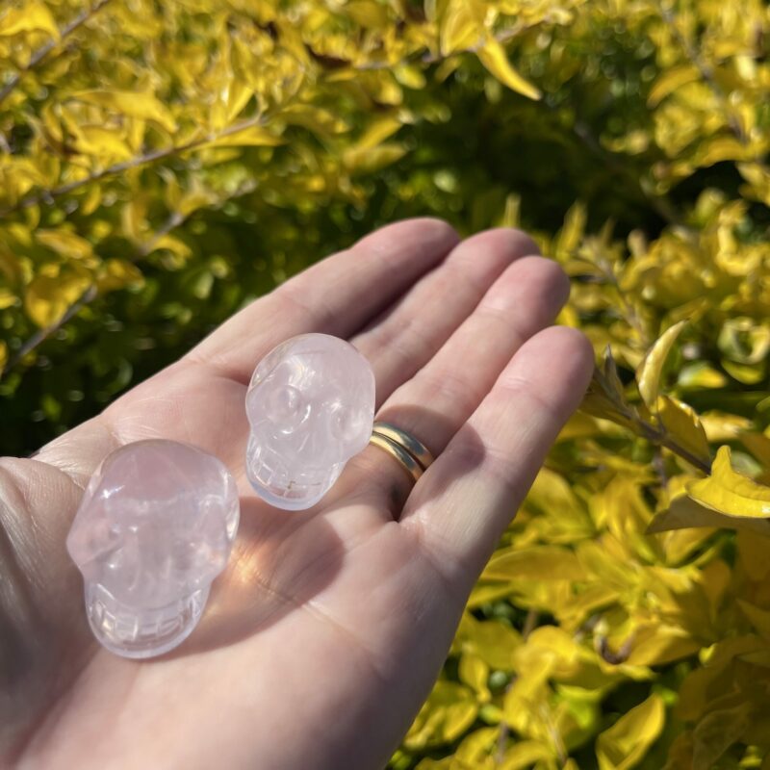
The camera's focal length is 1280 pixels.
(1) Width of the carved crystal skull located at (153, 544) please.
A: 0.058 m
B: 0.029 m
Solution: B: 0.029 m
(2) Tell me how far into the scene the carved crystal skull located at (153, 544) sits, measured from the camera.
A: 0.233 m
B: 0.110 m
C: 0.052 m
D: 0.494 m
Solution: A: 0.233 m
